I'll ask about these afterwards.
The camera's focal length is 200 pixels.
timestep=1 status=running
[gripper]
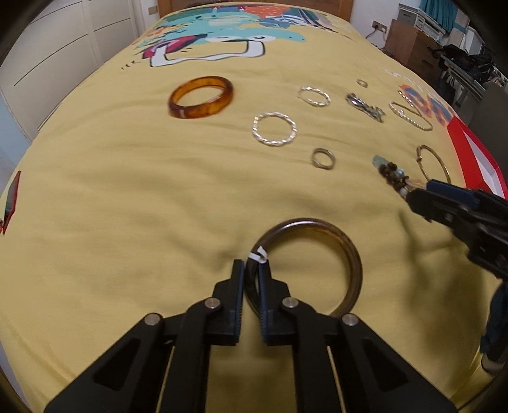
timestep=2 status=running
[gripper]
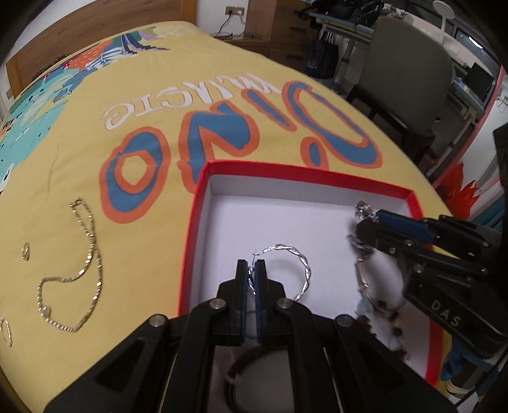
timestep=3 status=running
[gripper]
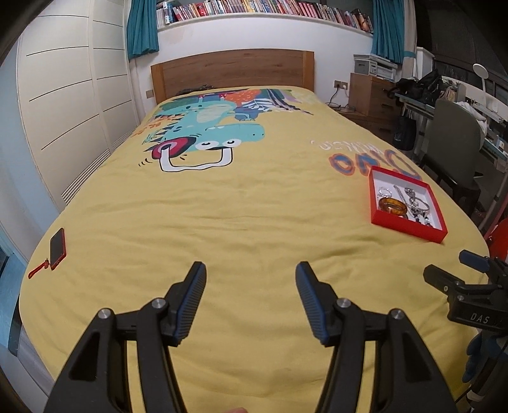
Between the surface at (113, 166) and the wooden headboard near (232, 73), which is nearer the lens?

surface at (113, 166)

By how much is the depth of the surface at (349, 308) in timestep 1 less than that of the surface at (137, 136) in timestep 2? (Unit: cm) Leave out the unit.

8.7

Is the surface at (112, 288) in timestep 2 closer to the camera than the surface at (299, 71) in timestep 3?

Yep

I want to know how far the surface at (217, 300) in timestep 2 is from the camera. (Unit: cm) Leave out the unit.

7.7

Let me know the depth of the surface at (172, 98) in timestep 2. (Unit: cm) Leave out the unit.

23.6

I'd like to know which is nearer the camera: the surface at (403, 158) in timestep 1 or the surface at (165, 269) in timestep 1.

surface at (165, 269) in timestep 1

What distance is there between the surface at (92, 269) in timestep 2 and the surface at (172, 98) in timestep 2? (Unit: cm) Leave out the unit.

24.8

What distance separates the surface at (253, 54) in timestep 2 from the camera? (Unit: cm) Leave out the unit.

44.2

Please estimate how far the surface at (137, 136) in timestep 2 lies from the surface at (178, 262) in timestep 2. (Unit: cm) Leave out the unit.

15.8

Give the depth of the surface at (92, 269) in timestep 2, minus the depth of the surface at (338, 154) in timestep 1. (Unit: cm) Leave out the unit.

-3.8

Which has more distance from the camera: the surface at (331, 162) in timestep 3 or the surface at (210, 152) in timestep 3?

surface at (210, 152) in timestep 3

